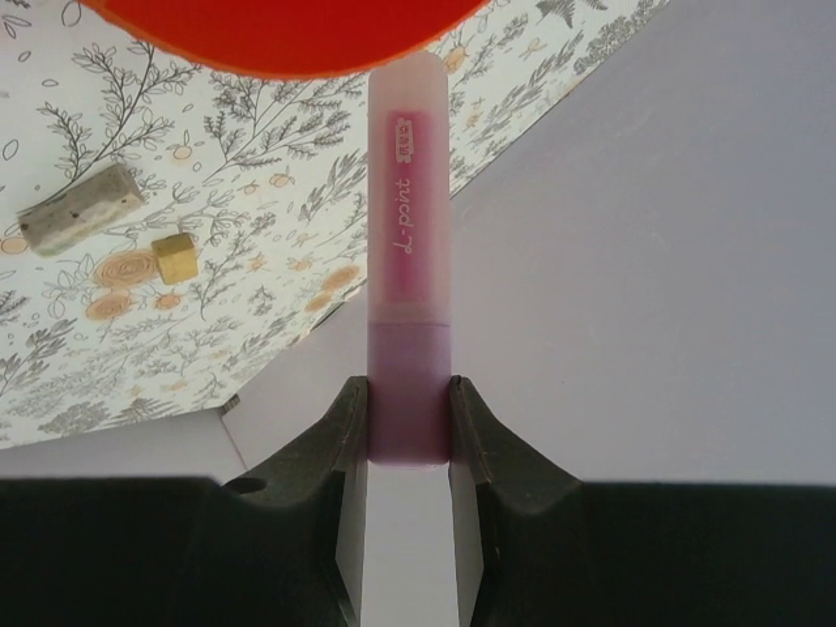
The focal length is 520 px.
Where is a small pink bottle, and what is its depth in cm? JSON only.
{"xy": [410, 372], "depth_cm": 13.7}
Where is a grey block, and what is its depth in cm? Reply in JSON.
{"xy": [88, 208], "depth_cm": 23.6}
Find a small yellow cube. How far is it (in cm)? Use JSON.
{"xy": [175, 254], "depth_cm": 30.3}
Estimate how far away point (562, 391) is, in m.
0.458
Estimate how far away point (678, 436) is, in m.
0.411
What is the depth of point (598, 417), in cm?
44.3
